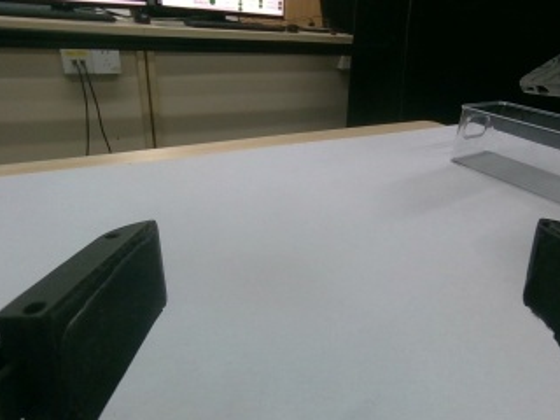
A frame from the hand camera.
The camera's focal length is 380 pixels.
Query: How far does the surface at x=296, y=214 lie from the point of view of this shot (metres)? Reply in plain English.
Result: Somewhere near 0.341 metres.
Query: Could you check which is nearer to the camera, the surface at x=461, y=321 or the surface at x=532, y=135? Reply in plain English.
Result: Looks like the surface at x=461, y=321.
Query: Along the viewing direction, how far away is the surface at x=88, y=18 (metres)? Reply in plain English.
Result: I'd estimate 1.419 metres.
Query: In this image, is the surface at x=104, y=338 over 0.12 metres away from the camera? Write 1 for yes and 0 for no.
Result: 0
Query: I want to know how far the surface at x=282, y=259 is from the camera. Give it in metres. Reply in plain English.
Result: It's 0.279 metres away.
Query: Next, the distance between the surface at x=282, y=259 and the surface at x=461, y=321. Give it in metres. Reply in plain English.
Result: Around 0.126 metres.
